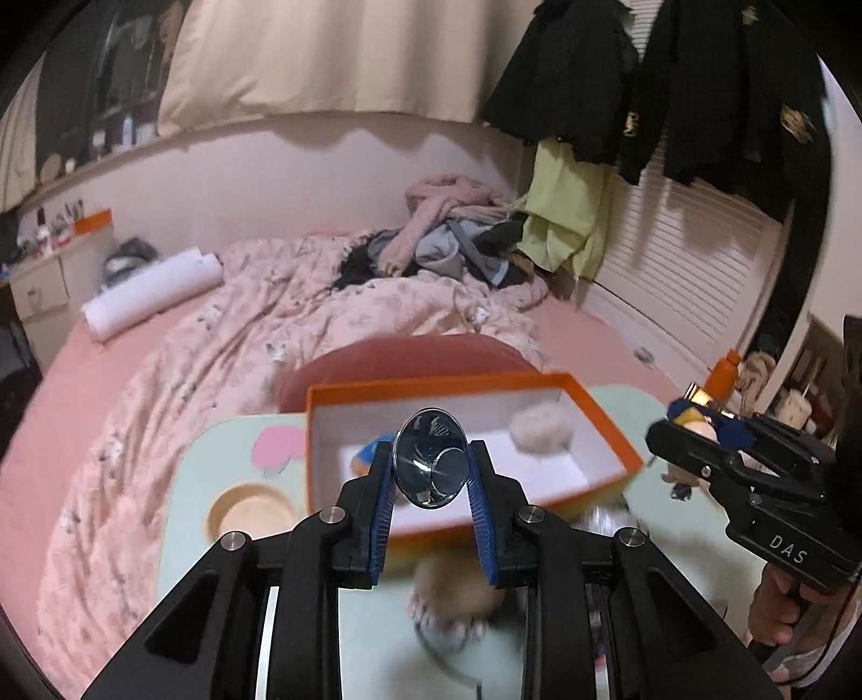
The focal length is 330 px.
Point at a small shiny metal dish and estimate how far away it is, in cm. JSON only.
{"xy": [430, 466], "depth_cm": 10.9}
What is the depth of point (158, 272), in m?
0.754
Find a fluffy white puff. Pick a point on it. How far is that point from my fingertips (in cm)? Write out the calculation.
Where the fingertips would meet: at (430, 453), depth: about 13.1 cm
Fluffy white puff: at (540, 430), depth: about 28.6 cm
Forward = object depth - fingertip depth = 28.6 - 13.1 = 15.5 cm
Right of the fingertips: about 9.9 cm
Down from the fingertips: about 2.3 cm
Total distance = sqrt(forward^2 + right^2 + down^2) = sqrt(15.5^2 + 9.9^2 + 2.3^2) = 18.5 cm
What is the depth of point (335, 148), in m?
1.033
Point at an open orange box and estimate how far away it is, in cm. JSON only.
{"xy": [603, 426], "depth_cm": 25.9}
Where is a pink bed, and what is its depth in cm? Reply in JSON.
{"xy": [188, 350], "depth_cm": 54.3}
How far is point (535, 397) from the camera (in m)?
0.306
